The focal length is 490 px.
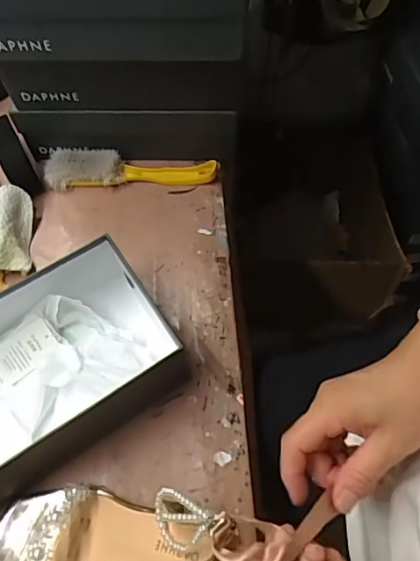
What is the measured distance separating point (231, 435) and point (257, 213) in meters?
0.85

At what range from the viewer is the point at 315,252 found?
4.187 feet

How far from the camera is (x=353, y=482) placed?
1.151 ft

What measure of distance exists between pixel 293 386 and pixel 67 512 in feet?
0.89

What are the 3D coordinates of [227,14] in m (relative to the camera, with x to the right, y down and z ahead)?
(0.017, -0.261, 0.456)

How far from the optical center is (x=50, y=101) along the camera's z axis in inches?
23.37

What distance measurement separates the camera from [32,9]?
451 mm

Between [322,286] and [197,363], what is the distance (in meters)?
0.51

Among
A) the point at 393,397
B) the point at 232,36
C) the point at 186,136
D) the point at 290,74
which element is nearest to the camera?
the point at 393,397

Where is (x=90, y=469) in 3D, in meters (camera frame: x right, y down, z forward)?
(-0.119, 0.185, 0.511)

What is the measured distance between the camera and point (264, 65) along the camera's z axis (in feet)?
3.19

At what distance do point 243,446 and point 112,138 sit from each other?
1.380 feet

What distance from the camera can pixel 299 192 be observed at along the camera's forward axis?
1.25 m

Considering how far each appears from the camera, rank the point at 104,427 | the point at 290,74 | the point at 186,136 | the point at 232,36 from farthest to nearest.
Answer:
the point at 290,74 → the point at 186,136 → the point at 104,427 → the point at 232,36

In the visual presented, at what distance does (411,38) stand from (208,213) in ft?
1.79

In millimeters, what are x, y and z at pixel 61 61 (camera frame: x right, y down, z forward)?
(-164, -241, 515)

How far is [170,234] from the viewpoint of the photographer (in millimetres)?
628

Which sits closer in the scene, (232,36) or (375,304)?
(232,36)

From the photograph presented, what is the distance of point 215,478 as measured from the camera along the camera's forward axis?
49.5 cm

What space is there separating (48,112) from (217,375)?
38.9 cm

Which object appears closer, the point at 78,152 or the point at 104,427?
the point at 104,427

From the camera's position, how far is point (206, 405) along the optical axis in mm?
529

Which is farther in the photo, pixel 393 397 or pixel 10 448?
pixel 10 448
